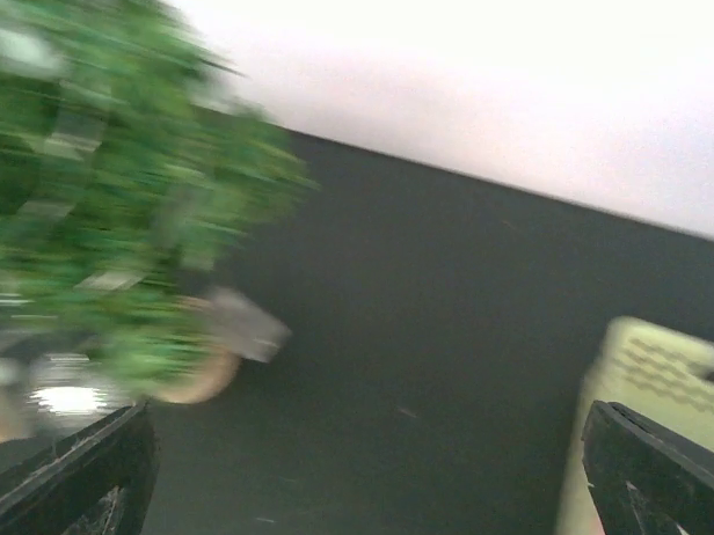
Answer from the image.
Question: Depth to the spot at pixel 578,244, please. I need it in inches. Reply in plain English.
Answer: Estimated at 19.9 inches.

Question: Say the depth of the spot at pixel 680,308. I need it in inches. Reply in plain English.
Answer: Looks like 17.7 inches.

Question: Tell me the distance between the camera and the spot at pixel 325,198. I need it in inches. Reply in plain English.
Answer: I'd estimate 22.1 inches.

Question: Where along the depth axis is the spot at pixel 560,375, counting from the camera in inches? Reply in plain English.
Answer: Depth: 16.0 inches.

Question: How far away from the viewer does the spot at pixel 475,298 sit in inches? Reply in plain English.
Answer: The camera is 18.2 inches from the spot at pixel 475,298.

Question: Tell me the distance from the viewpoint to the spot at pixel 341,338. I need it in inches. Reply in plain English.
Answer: Somewhere near 17.2 inches.

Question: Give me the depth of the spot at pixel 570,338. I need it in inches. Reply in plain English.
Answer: Estimated at 16.9 inches.

